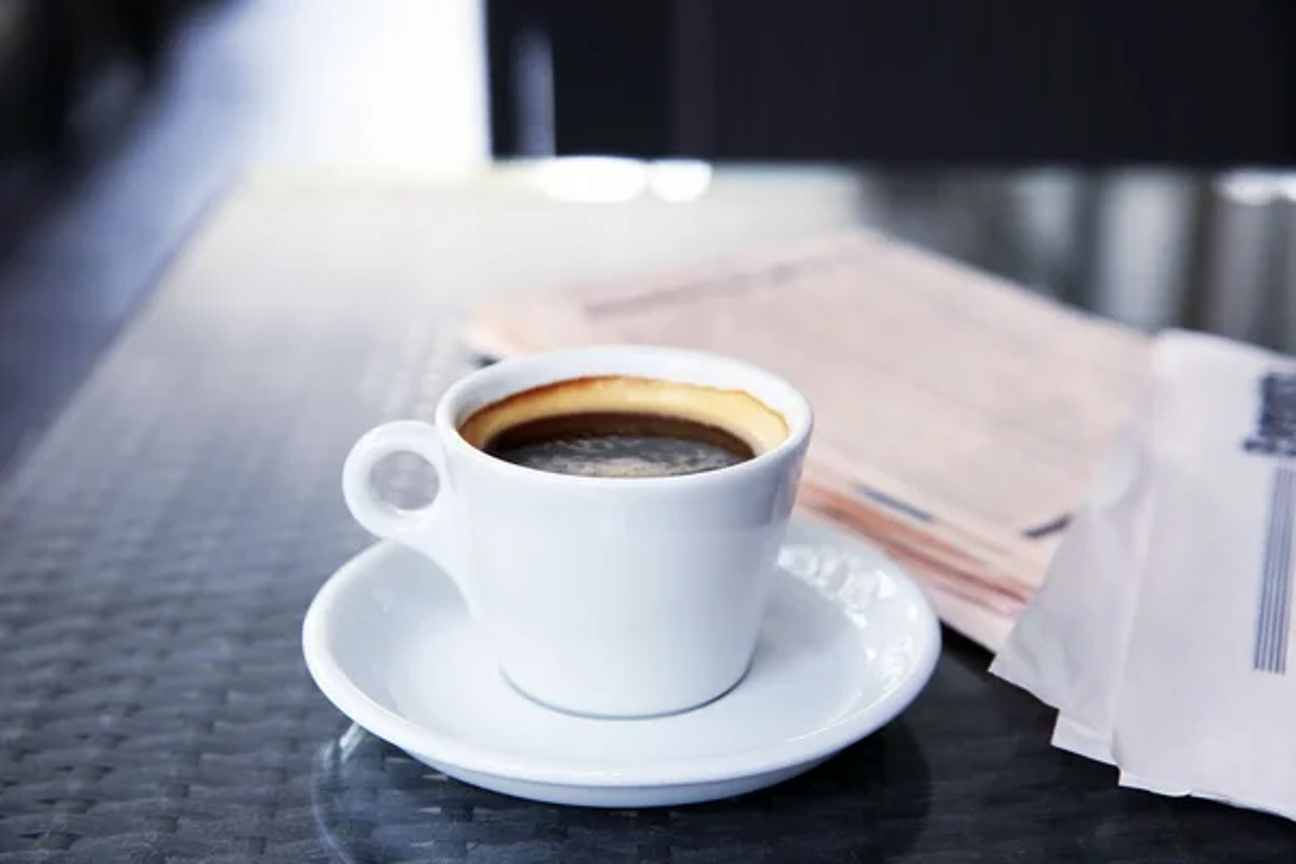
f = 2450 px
Operator: Distance of the white cup rim at [610, 357] from the lens?
Robot: The white cup rim at [610, 357] sits about 23.7 in away.
Operator: How far from the white saucer at [657, 761] is the white cup rim at [610, 357]?
Robot: Roughly 4.9 in in a straight line.
Operator: Is the white coffee cup at [599, 541] less than 10 in away from where the picture was taken? (yes/no)
Robot: no
Operator: What depth would a depth sensor at the camera report for pixel [690, 502]?
Robot: 20.8 in from the camera.
Operator: quick q: pixel [348, 325] farther from cam than the white saucer at [657, 761]? (yes/no)
Robot: yes
